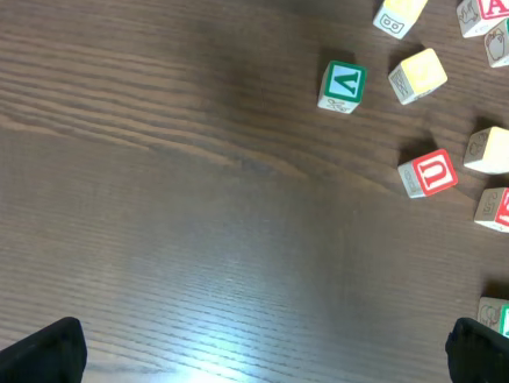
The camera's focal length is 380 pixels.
In the real world, how wide is the yellow block at x=421, y=65? 2.8 cm
I'd like the distance from the camera to the yellow block at x=421, y=65. 30.0 cm
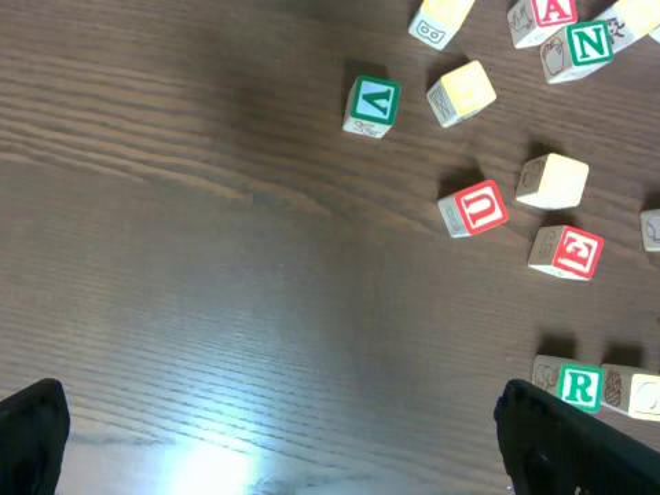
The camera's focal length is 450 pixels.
I'd like the distance from the camera to the yellow block at x=465, y=81. 29.9 cm
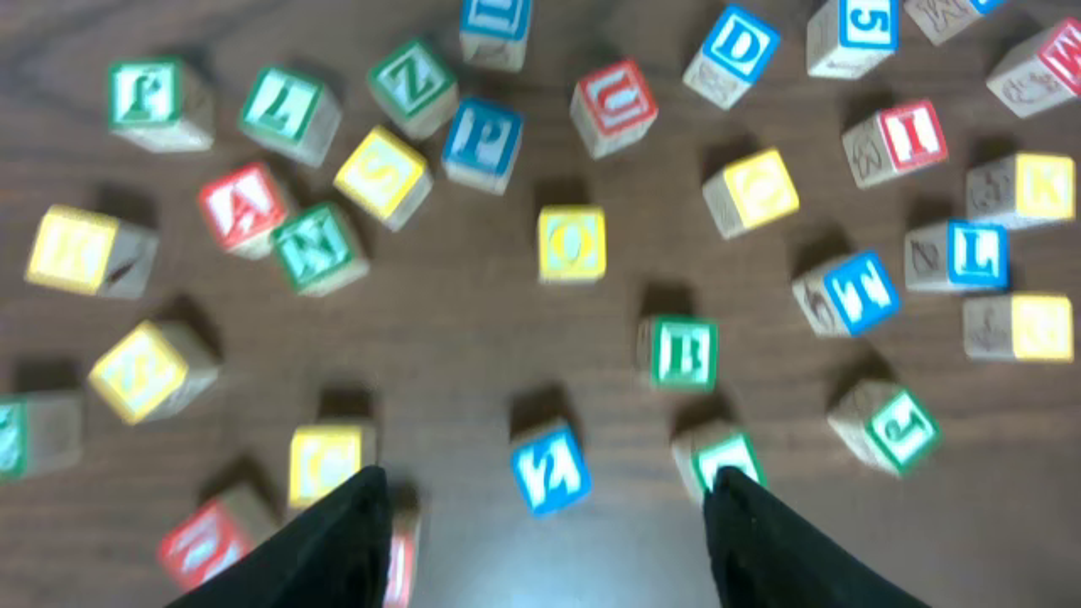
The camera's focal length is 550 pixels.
I'd like the distance from the camera to the yellow block at x=76, y=233. 23.3 cm
